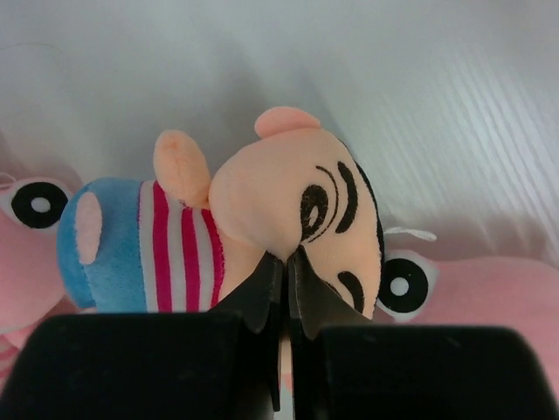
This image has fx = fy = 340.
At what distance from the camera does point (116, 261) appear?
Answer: 5.6 inches
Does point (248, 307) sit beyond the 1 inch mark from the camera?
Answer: Yes
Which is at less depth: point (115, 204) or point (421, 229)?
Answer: Point (115, 204)
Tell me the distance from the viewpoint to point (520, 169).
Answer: 7.9 inches
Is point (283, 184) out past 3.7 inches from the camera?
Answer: Yes
